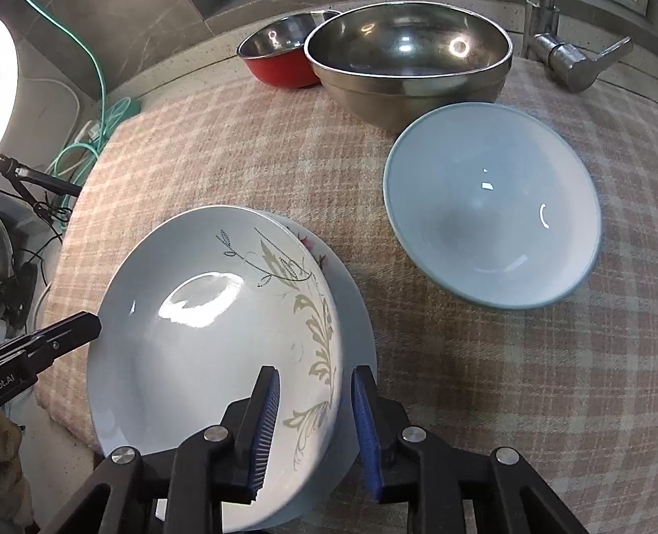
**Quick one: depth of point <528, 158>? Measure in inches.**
approximately 5.4 in

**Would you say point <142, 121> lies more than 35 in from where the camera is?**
nope

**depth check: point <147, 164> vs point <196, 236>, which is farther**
point <147, 164>

